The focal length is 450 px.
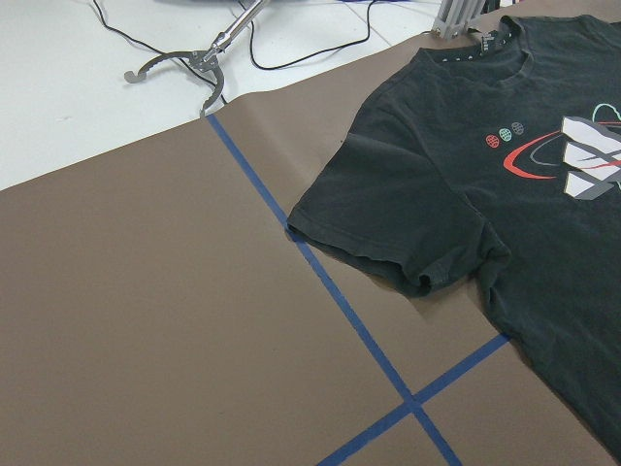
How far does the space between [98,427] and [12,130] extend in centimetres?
49.8

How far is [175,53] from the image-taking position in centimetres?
74.6

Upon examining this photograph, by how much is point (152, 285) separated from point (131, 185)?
12.8cm

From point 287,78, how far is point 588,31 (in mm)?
485

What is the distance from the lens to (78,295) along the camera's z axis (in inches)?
16.81

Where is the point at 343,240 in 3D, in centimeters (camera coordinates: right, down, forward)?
(3.5, 0.5, 47.4)

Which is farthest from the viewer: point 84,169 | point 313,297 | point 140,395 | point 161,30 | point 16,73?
point 161,30

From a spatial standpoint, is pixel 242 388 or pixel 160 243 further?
pixel 160 243

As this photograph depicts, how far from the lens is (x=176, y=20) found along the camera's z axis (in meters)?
0.825

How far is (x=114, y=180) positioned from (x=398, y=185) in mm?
317

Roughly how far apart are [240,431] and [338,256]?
0.189 m

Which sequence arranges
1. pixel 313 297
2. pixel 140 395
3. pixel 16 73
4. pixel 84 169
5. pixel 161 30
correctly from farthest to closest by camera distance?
pixel 161 30 → pixel 16 73 → pixel 84 169 → pixel 313 297 → pixel 140 395

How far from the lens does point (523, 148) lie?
22.22 inches

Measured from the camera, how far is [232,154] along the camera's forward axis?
1.736 ft

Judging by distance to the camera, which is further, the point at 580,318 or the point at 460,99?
the point at 460,99

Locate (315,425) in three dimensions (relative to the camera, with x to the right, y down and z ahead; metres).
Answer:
(0.004, 0.160, 0.380)

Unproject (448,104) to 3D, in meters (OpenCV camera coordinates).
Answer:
(0.181, -0.172, 0.593)

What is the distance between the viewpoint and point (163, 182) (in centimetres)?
50.3

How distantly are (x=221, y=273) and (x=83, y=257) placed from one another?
0.451ft

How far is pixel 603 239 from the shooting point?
50.0 centimetres

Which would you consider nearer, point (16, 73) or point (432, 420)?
point (432, 420)

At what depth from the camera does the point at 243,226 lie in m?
0.479

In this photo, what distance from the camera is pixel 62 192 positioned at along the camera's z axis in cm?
48.6
